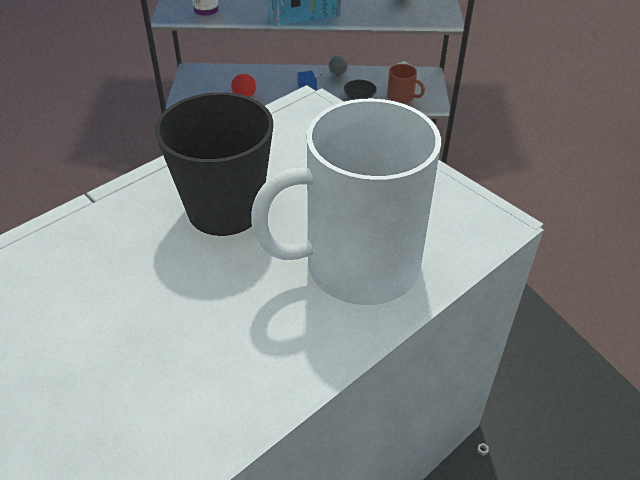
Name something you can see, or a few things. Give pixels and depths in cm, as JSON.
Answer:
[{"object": "cup", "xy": [217, 136], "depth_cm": 49.5}]

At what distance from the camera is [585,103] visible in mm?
2373

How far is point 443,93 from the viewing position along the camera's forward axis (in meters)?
1.946

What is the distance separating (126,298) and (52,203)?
66.43 inches

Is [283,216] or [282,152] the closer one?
[283,216]

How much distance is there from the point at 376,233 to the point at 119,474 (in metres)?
0.191

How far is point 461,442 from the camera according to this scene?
0.674 m

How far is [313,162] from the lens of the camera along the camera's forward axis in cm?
38.7

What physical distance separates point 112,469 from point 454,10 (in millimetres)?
1641

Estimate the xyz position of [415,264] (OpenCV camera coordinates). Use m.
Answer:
(0.061, 0.016, 0.437)

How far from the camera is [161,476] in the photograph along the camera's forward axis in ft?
1.181

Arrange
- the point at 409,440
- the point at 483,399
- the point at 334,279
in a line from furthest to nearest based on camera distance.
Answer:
the point at 483,399 → the point at 409,440 → the point at 334,279

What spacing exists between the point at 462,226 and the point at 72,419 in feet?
0.942

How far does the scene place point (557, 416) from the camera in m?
0.696

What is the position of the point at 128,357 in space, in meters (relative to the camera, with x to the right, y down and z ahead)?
(-0.115, 0.071, 0.413)

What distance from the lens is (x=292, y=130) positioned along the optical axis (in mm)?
575

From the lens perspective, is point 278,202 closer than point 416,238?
No

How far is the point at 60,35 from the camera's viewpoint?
8.800 ft
